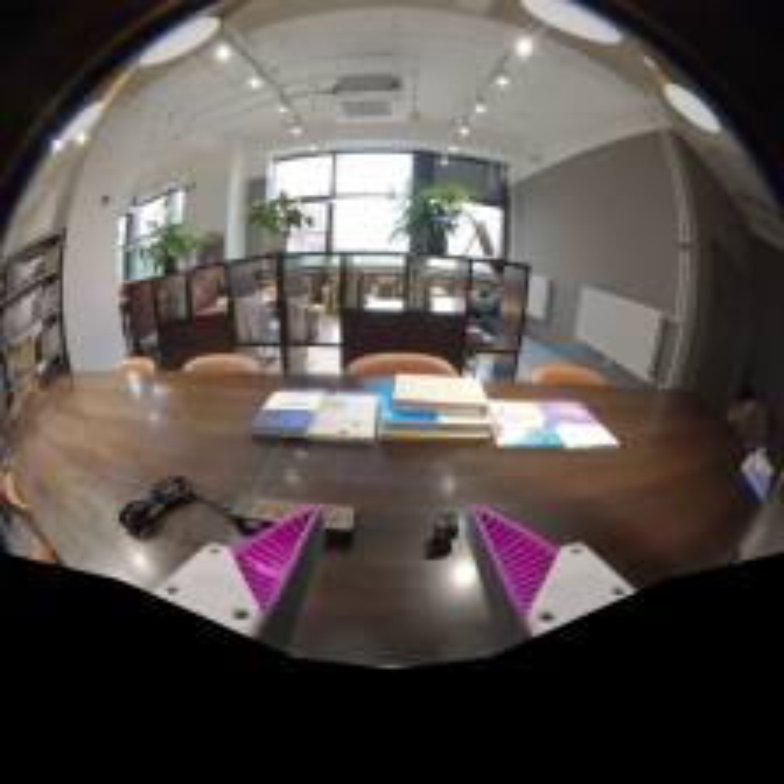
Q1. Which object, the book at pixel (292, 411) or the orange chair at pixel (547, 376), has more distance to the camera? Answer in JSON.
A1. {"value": "orange chair"}

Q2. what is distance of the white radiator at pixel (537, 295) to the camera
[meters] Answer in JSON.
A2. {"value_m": 4.774}

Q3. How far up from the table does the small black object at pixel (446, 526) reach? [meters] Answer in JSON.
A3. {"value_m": 0.049}

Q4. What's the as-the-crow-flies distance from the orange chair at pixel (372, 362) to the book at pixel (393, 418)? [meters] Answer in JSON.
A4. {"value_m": 0.472}

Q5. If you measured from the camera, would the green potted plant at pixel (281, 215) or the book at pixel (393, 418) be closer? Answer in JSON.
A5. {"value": "book"}

